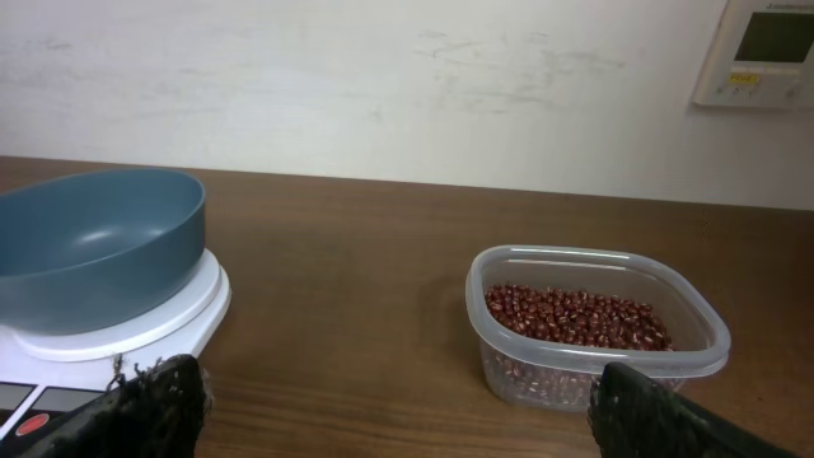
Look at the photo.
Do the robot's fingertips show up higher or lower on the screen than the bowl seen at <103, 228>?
lower
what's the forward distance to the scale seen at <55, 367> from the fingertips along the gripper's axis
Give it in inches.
5.5
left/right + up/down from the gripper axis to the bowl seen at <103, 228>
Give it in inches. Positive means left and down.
+10.7, +3.2
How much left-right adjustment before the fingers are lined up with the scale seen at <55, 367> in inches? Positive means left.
+9.3
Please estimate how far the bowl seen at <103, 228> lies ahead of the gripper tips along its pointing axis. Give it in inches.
10.3
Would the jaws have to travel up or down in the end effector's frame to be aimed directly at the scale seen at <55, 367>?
down
